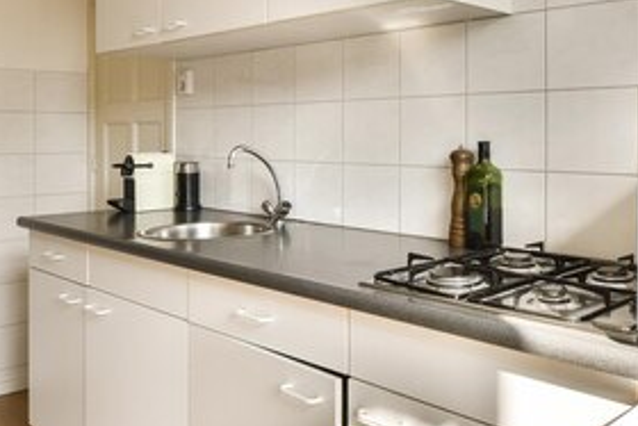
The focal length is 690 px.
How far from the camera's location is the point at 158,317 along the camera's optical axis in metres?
1.87

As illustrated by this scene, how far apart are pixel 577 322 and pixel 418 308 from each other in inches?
10.6

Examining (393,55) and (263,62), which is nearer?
(393,55)

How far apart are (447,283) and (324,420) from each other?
1.26ft

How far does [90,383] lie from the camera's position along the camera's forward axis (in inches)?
86.4

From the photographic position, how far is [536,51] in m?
1.54

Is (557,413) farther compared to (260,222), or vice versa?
(260,222)

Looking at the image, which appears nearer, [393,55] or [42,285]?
[393,55]

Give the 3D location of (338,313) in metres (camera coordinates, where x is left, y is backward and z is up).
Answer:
(-0.04, -1.35, -0.19)

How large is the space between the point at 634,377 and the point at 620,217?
62 centimetres

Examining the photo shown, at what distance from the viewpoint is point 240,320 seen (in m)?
1.59

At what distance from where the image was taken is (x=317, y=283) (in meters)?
1.34

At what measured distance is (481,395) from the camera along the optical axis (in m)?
1.10

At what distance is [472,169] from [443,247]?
22cm

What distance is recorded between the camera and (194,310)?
173 cm

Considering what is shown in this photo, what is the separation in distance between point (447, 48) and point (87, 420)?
4.93 feet

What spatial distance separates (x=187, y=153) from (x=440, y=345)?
6.21 feet

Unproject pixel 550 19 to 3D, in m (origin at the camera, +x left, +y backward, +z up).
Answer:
(-0.54, -1.51, 0.45)

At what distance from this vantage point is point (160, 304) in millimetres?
1857

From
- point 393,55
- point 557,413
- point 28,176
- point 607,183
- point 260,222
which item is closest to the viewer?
point 557,413

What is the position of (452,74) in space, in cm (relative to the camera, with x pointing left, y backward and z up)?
(-35, -175, 36)

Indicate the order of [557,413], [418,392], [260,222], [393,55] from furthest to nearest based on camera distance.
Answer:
[260,222] > [393,55] > [418,392] > [557,413]

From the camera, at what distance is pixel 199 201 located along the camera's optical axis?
9.03ft
